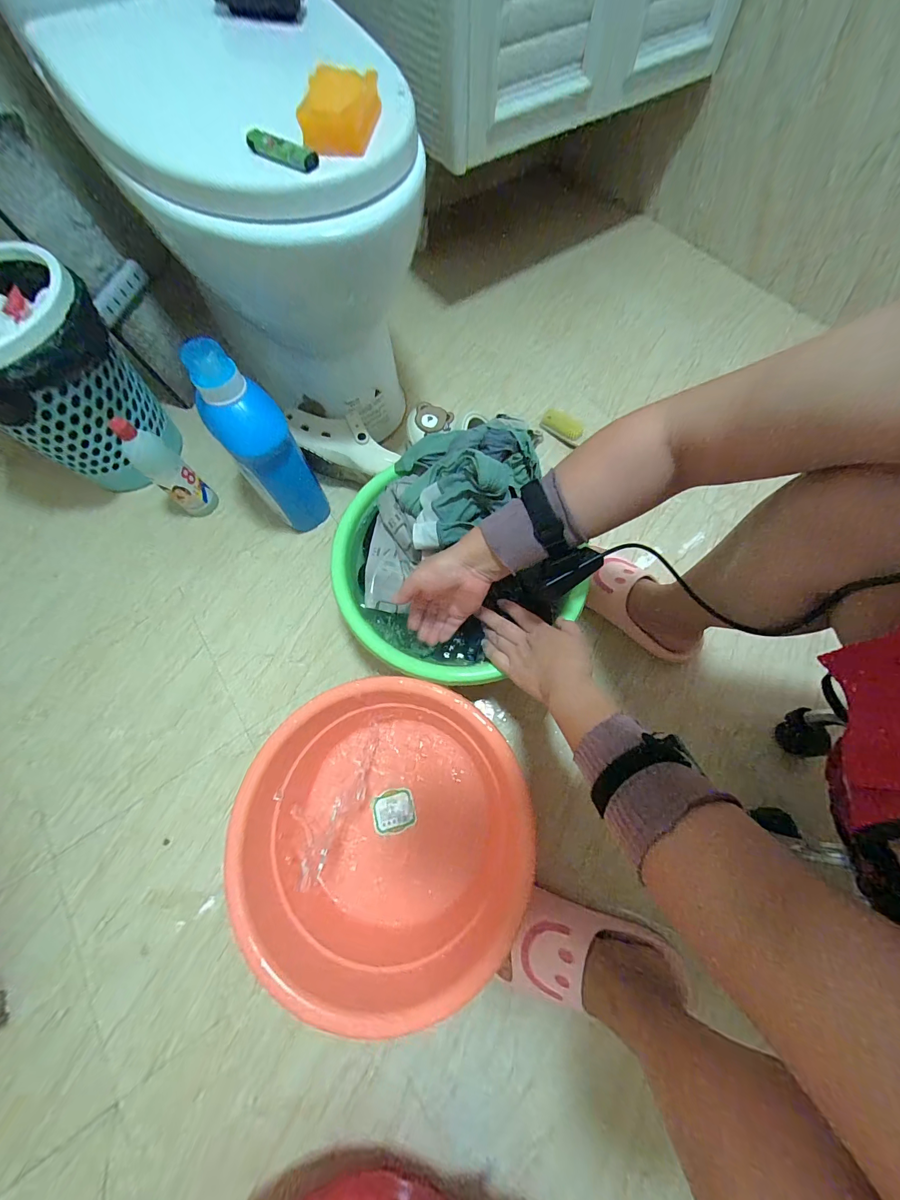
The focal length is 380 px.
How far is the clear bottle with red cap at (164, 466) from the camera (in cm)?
65.2
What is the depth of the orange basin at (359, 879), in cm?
49.7
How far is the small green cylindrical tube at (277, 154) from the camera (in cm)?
37.1
